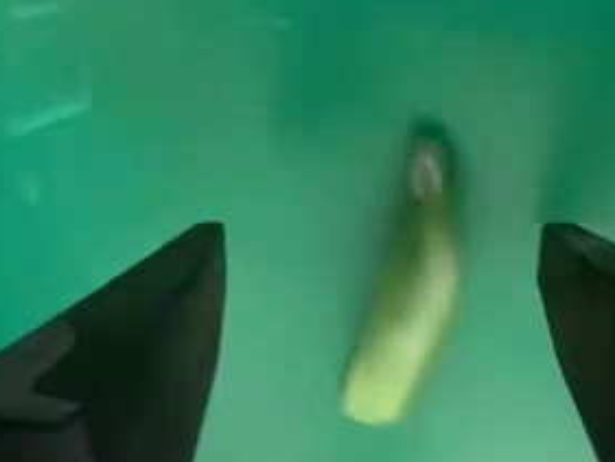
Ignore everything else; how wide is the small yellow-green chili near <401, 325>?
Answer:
Approx. 0.5 in
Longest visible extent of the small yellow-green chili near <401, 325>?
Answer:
Approx. 2.0 in
